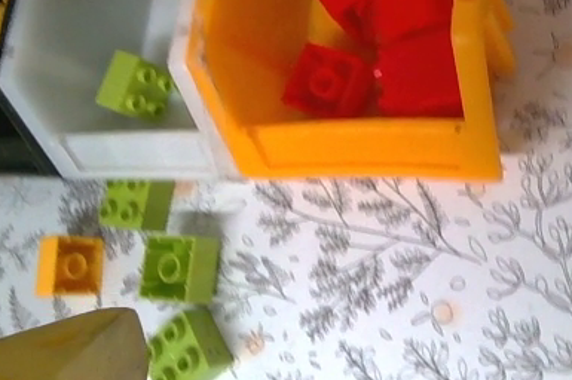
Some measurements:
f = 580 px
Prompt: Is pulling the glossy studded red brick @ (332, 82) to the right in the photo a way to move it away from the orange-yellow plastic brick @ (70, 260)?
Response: yes

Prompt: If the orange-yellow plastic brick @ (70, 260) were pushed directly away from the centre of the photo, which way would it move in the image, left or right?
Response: left

